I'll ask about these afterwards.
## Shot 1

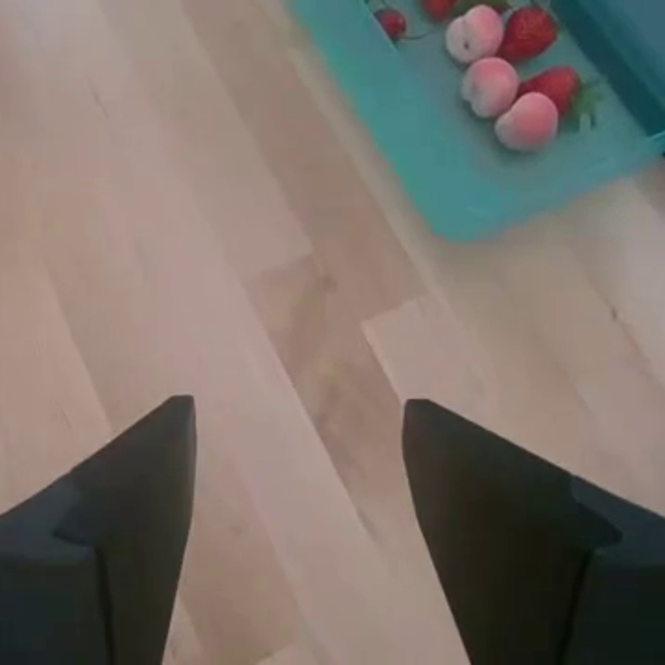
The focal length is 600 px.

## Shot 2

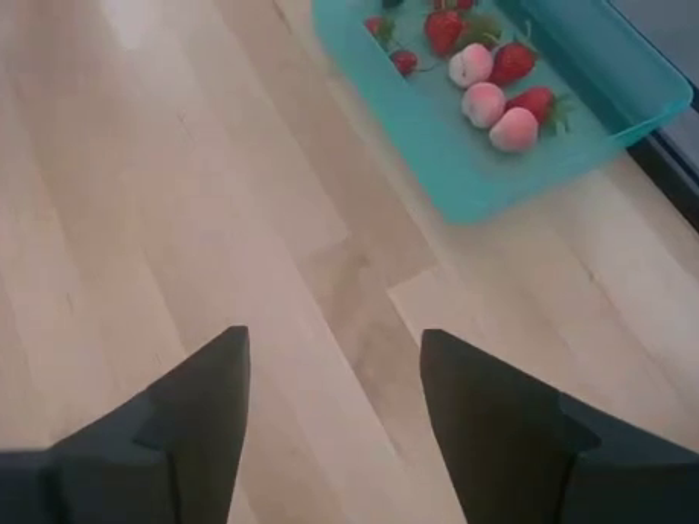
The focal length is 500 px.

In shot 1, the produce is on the right.
